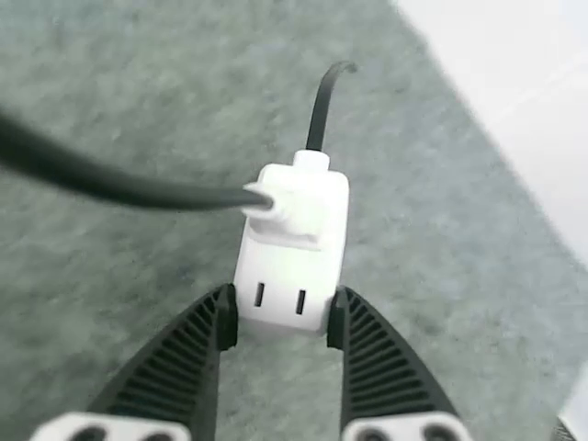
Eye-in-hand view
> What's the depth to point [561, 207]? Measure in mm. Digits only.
391
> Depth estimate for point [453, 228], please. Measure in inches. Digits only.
11.4
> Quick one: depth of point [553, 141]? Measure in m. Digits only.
0.384
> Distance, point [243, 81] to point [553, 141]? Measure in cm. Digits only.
30.1
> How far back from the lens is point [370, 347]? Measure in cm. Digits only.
9.8
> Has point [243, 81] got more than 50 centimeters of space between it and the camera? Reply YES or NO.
NO
